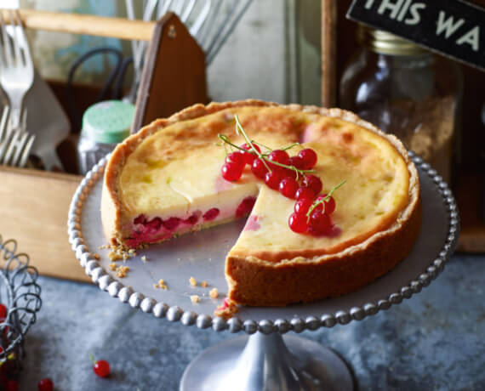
Q: Any idea how wide the green shaker lid @ (108, 121) is in inches? Reply in plain English.
A: That'd be about 1.9 inches.
Q: Identify whichever of the green shaker lid @ (108, 121) and the cheesecake tart @ (267, 243) lies farther from the camera. Reply in plain English.
A: Looks like the green shaker lid.
Q: What is the longest measurement of the golden tart crust @ (293, 263) in inches? Reply in plain English.
A: close to 8.4 inches
Q: Which is nearer to us in this shot, the gold jar lid @ (387, 42) or the golden tart crust @ (293, 263)? Reply in plain English.
A: The golden tart crust is in front.
Q: Before I go further, how long is the gold jar lid @ (387, 42) in inches? Reply in plain English.
A: I'd put the gold jar lid @ (387, 42) at 2.6 inches.
Q: Longest side of the cheesecake tart @ (267, 243) — how long in inches? Reply in plain English.
A: It comes to about 9.3 inches.
